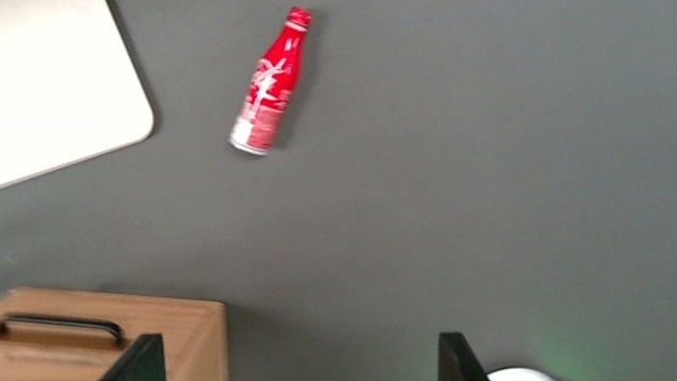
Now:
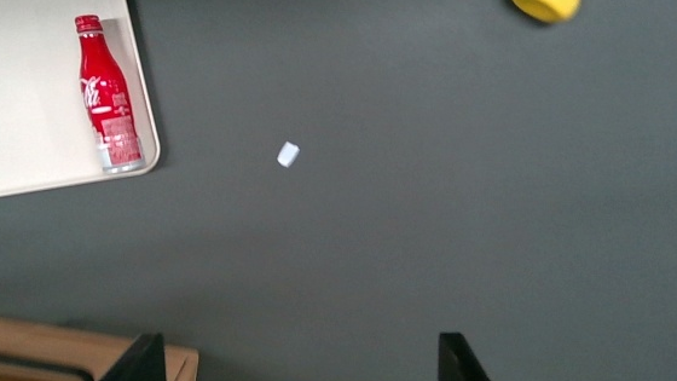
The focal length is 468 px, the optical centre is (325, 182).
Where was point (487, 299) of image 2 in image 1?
[498, 220]
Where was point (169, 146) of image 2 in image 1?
[162, 111]
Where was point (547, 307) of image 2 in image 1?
[562, 222]
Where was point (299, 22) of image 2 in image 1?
out of view
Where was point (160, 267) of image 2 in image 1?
[174, 227]
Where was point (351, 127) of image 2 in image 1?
[331, 64]
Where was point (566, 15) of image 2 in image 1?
out of view
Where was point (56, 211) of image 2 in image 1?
[73, 186]
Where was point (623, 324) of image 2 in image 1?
[649, 231]
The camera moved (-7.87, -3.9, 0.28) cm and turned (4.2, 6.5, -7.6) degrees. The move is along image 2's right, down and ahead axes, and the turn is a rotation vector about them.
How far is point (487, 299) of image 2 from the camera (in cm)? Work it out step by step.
Same point in image 1: (498, 220)
Lens distortion: small
With the camera's turn undone = (498, 220) rotated by (-4.2, -6.5, 7.6) degrees = (433, 272)
Shift in x = 433 − 487 = -54 px
Pixels from centre = 433 − 325 = 108 px
Depth = (focal length × move right − pixels from centre × move ahead) ÷ shift = (468 × (-7.87) − 108 × 0.28) ÷ (-54) = (-3683.16 − 30.24) ÷ (-54) = -3713.4 ÷ (-54) = 68.8 cm
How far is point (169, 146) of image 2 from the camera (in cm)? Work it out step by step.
Same point in image 1: (162, 111)
Lens distortion: small
With the camera's turn undone = (162, 111) rotated by (-4.2, -6.5, 7.6) degrees = (111, 118)
Shift in x = 111 − 169 = -58 px
Pixels from centre = 111 − 325 = -214 px
Depth = (focal length × move right − pixels from centre × move ahead) ÷ shift = (468 × (-7.87) − (-214) × 0.28) ÷ (-58) = (-3683.16 − (-59.92)) ÷ (-58) = -3623.24 ÷ (-58) = 62.5 cm
